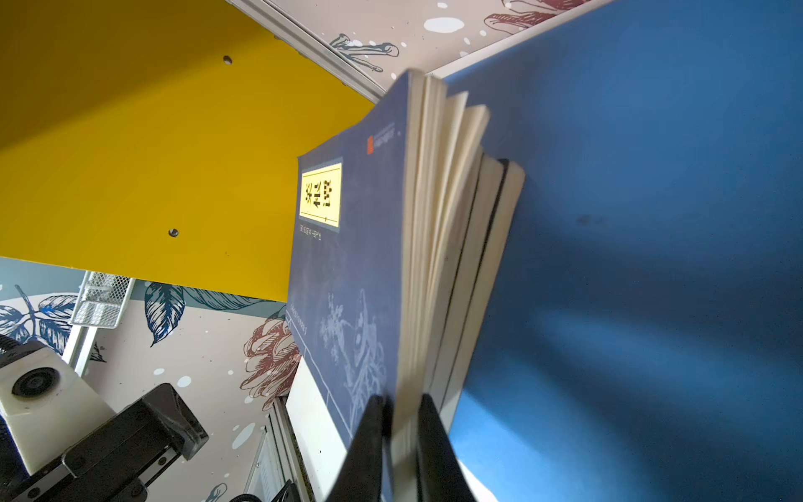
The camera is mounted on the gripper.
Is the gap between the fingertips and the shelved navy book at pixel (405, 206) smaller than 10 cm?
Yep.
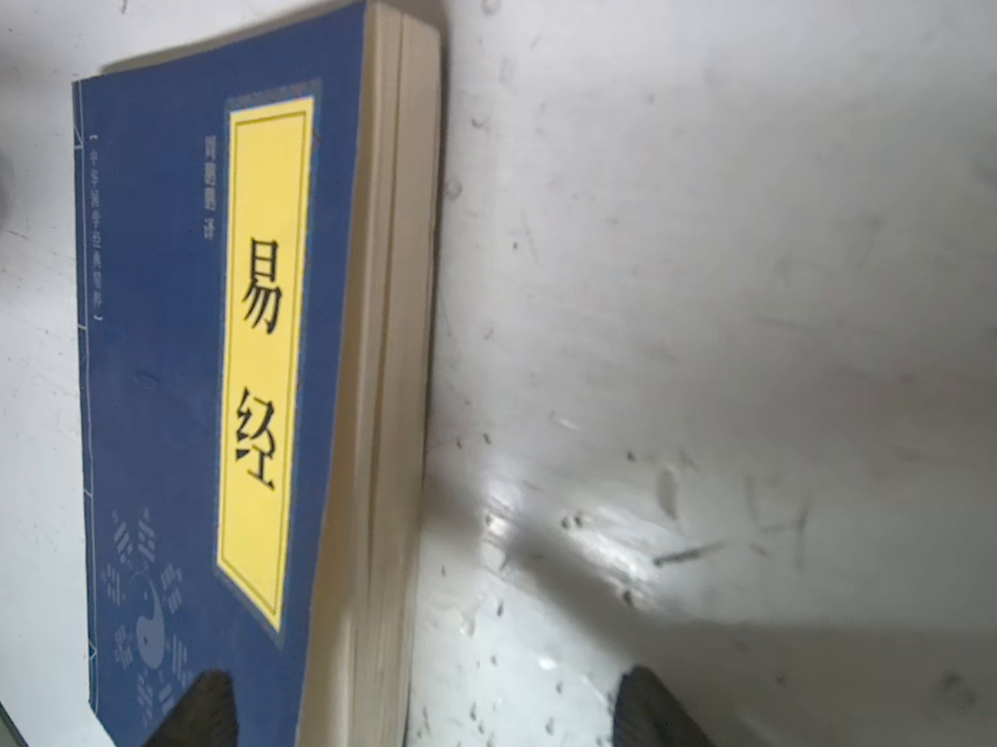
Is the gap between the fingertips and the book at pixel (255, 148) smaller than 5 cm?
Nope.
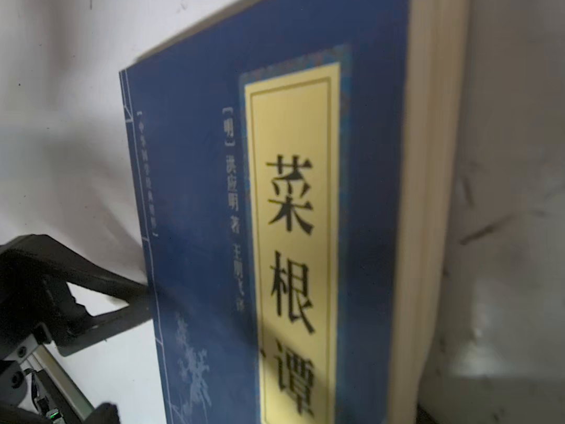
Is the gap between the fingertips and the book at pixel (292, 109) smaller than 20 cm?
Yep.
